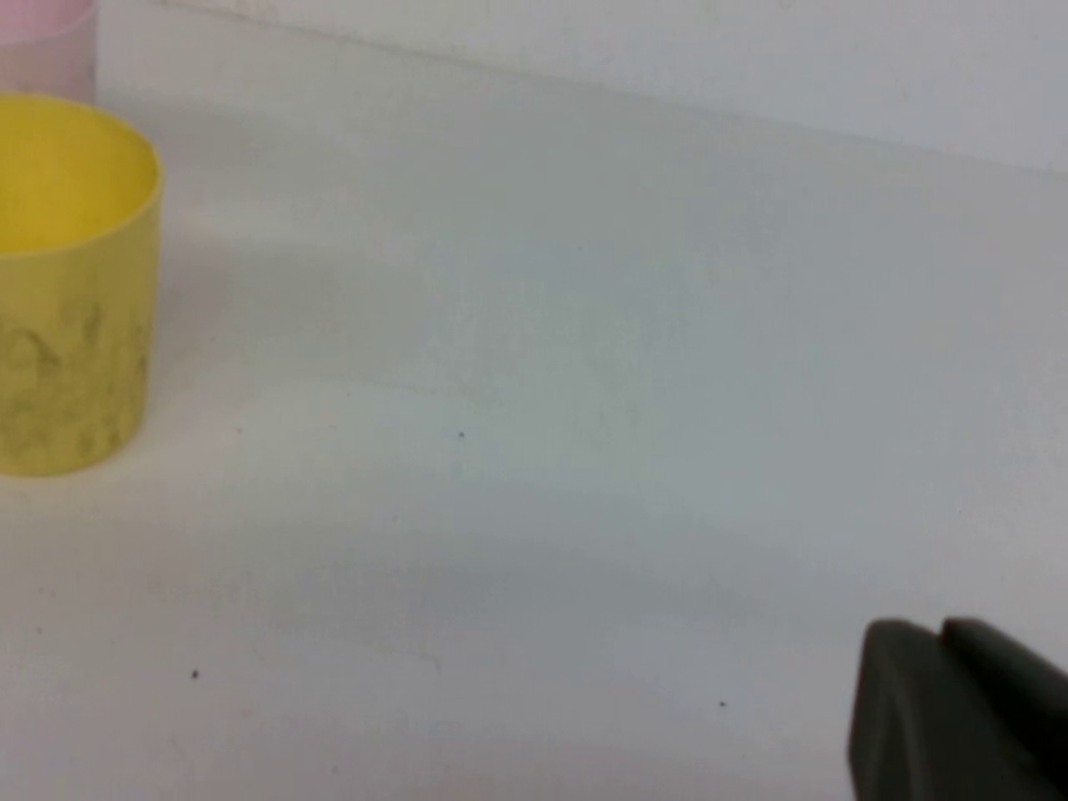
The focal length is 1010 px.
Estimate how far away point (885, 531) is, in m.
0.346
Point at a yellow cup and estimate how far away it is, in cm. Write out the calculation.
Location: (79, 174)
Opposite edges: (81, 105), (81, 466)
Span in pixels = 466 − 105 = 361 px
True span ≈ 10.0 cm
Depth = focal length × true span ÷ span in pixels = 1010 × 10.0 ÷ 361 = 28.0 cm
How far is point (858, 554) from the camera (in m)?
0.336
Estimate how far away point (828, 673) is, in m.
0.297
